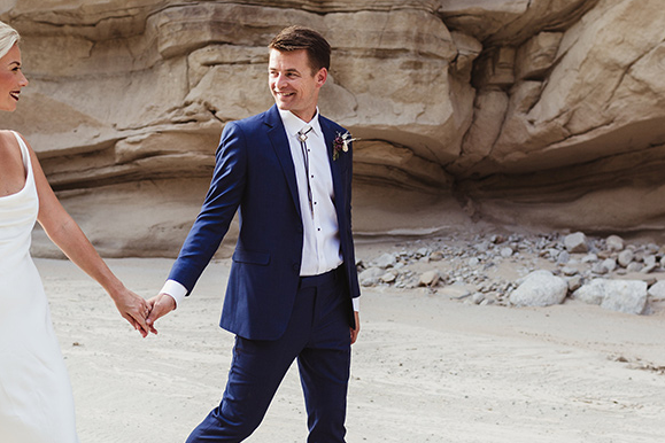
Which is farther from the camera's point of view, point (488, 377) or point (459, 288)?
point (459, 288)

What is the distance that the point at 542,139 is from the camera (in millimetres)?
10322

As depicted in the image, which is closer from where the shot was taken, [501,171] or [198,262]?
[198,262]

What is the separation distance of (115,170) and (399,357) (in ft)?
21.6

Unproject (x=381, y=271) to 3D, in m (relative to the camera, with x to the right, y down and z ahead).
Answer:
(0.61, 0.62, 9.07)

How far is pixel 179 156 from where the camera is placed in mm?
10111

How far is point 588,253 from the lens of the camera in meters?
9.51

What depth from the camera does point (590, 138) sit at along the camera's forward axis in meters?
9.68

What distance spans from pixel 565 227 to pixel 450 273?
10.1ft

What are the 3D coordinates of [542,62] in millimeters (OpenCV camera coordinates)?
(2954, -2242, 10356)

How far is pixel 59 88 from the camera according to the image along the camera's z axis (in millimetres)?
10412

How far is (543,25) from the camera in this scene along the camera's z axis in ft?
33.9

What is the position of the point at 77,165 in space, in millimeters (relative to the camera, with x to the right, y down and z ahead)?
(-3809, -833, 10714)

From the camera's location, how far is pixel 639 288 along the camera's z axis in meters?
7.17

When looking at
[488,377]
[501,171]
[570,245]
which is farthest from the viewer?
[501,171]

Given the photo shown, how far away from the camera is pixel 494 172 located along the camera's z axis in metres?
11.9

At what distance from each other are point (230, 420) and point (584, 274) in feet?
21.7

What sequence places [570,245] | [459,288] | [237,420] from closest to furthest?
[237,420], [459,288], [570,245]

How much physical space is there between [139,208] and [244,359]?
8503 mm

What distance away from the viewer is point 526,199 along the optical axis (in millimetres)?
11699

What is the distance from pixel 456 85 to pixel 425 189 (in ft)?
5.88

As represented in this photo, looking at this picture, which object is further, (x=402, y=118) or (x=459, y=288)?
(x=402, y=118)

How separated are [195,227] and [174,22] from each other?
25.8ft
